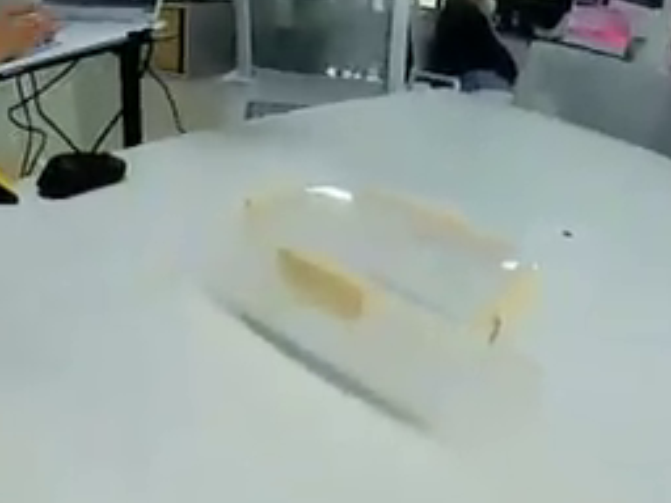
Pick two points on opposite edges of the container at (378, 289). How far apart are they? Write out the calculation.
True size: about 21.6 cm
Opposite edges: (240, 220), (535, 374)
Size in the image = sqrt((535 - 240)^2 + (374 - 220)^2) = 333 px
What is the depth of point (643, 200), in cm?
64.1
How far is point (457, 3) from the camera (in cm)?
225.2
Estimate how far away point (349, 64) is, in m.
1.320
